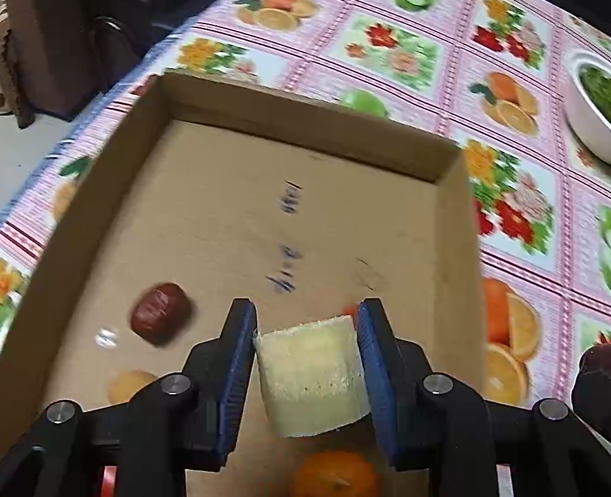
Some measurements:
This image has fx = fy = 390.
Query: Which is nearer to us in this shot, pixel (42,240) or pixel (530,285)?
Result: pixel (42,240)
Query: Check which of pixel (539,101) and pixel (493,309) is farther from the camera.
Result: pixel (539,101)
Query: How far off is pixel (129,324) from whoever took this picture?
Result: ~16.9 centimetres
Query: What's the z-distance of pixel (353,277) from the camera?
Result: ~21.2 centimetres
Query: Depth of pixel (275,169) from the viewer?
Result: ~23.9 centimetres
